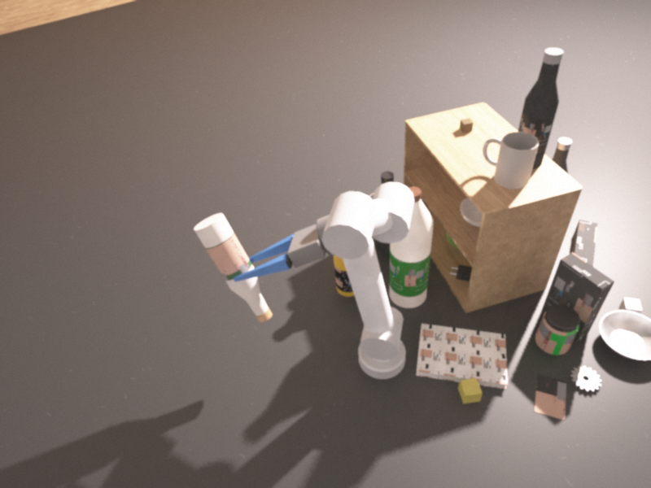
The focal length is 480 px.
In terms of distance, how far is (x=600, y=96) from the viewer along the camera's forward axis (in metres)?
1.736

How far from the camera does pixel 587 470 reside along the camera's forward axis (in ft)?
2.746

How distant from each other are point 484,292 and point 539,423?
0.286 meters

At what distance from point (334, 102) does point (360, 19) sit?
2.890 ft

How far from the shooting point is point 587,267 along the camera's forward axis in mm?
944

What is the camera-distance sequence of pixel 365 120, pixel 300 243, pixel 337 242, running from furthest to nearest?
pixel 365 120, pixel 300 243, pixel 337 242

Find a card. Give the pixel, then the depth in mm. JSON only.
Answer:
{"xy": [550, 396], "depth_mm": 938}

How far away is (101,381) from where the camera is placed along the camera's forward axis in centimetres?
104.9

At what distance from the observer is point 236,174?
157.4 centimetres

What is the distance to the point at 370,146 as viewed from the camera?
162.5cm

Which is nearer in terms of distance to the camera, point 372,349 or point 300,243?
point 300,243

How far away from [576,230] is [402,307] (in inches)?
19.87

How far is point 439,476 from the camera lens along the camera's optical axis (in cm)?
85.1

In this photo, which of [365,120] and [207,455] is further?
[365,120]

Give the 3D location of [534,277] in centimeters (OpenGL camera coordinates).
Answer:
(47.2, -7.6, -108.2)

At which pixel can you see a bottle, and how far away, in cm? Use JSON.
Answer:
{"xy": [412, 258], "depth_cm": 100.7}

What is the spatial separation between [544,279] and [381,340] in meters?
0.452

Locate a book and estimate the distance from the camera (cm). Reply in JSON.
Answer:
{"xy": [462, 355], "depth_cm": 100.1}

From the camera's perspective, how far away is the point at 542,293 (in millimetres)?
1122

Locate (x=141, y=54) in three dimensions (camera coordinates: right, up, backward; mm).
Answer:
(-916, 944, -2389)
